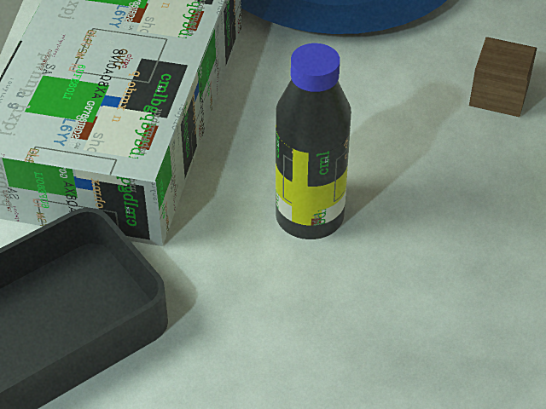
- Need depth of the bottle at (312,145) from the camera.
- 0.754 m.
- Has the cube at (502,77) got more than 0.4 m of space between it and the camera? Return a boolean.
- True
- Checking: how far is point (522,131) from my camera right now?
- Its depth is about 0.892 m.
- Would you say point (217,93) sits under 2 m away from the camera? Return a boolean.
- True
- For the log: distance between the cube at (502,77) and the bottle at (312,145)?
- approx 0.198 m
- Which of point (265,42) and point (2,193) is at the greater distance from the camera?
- Point (265,42).
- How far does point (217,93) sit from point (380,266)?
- About 0.202 m, straight-line.
